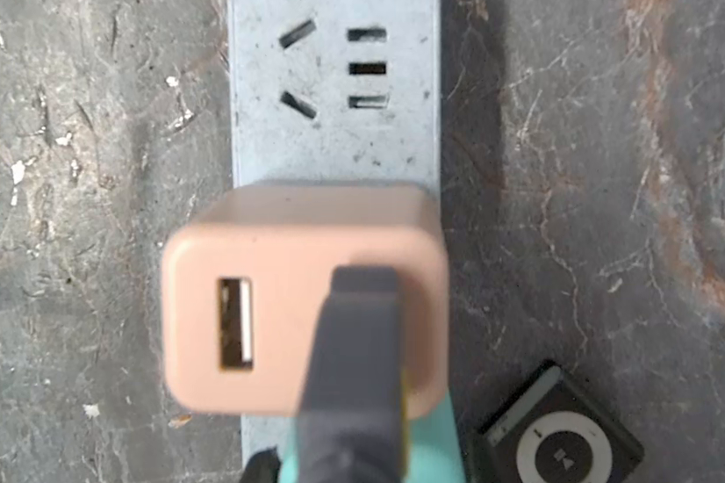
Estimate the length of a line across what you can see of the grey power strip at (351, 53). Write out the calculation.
True size: about 4.4 cm
Endpoints: (228, 53), (439, 53)
Apparent size = 439 - 228 = 211 px
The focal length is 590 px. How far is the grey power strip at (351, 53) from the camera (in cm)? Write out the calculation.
Distance = focal length * true size / apparent size = 590 * 4.4 / 211 = 12.3 cm
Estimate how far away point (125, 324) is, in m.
0.16
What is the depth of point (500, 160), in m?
0.15
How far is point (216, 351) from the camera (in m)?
0.08
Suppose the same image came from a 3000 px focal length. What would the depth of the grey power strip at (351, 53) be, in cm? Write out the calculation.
Distance = focal length * true size / apparent size = 3000 * 4.4 / 211 = 62.6 cm
